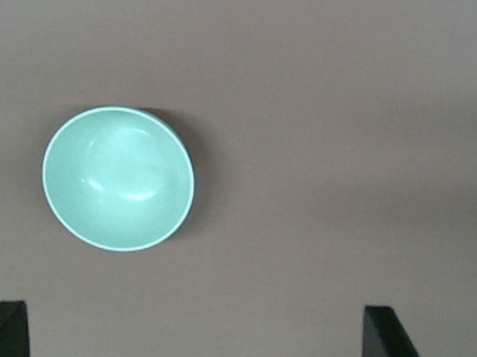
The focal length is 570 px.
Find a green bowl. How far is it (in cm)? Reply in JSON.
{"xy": [118, 179], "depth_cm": 55.6}
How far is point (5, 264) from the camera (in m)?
0.589
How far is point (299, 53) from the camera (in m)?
0.520
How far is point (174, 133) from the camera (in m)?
0.545
